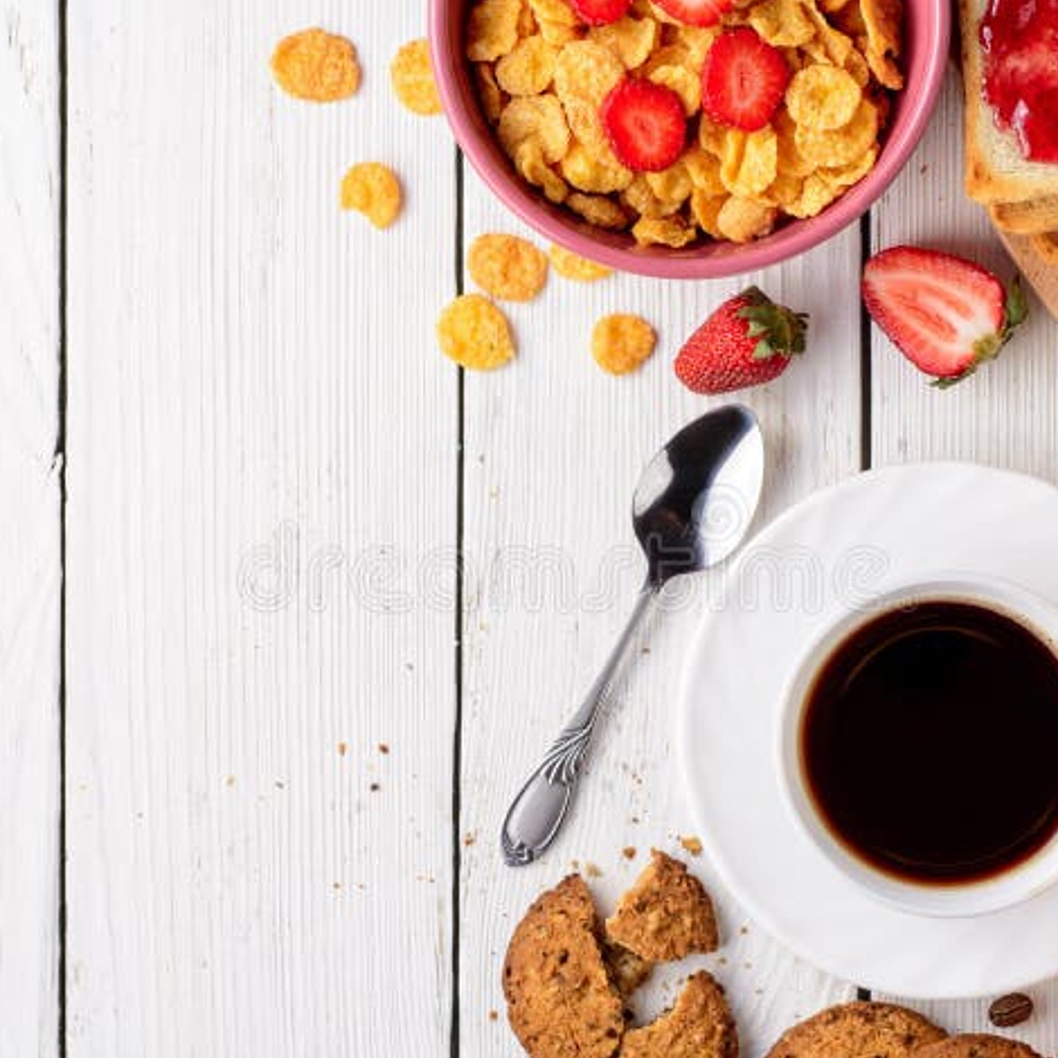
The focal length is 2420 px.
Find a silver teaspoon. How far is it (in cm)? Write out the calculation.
Position in the image: (674, 545)
Endpoints: (512, 861), (741, 406)
Span in the image = √((741 − 512)² + (861 − 406)²) = 509 px
True span ≈ 14.7 cm
Distance from the camera = focal length × true span / span in the image = 2420 × 14.7 / 509 = 69.9 cm
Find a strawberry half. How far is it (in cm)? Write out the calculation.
Position in the image: (942, 309)
Endpoints: (861, 273), (1007, 338)
Span in the image = √((1007 − 861)² + (338 − 273)²) = 160 px
True span ≈ 4.5 cm
Distance from the camera = focal length × true span / span in the image = 2420 × 4.5 / 160 = 68.1 cm
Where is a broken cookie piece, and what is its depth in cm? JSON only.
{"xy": [563, 989], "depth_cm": 70.0}
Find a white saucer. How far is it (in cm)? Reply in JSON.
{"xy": [849, 577], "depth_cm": 68.0}
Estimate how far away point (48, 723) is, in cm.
72.6
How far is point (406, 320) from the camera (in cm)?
71.0
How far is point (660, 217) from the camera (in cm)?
65.6
